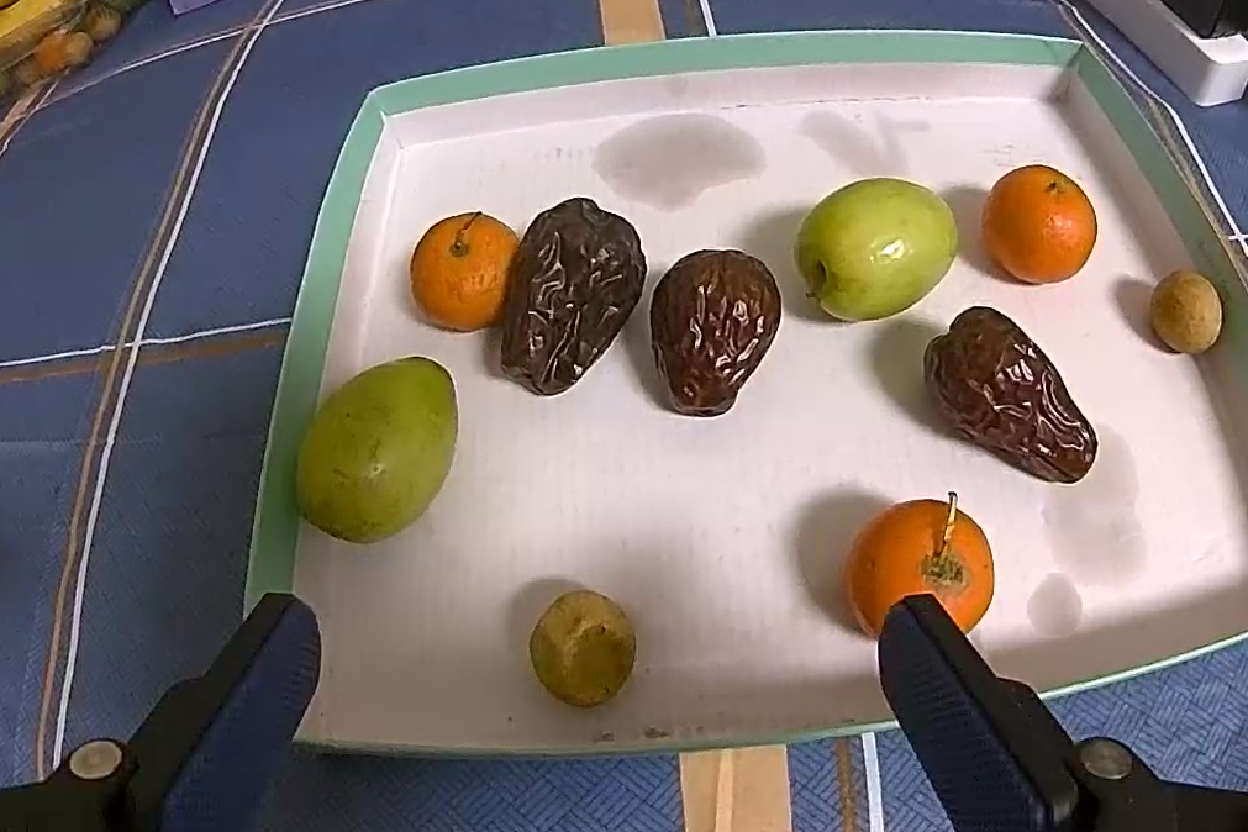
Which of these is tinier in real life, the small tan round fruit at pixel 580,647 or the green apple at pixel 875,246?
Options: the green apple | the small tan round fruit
the small tan round fruit
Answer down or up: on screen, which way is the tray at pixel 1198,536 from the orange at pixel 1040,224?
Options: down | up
down
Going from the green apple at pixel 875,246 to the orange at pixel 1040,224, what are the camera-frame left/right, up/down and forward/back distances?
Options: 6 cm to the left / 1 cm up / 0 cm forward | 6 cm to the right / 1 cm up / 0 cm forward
6 cm to the right / 1 cm up / 0 cm forward
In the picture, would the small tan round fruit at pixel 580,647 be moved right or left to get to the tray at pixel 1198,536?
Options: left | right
right
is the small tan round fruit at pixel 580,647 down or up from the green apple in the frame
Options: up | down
down
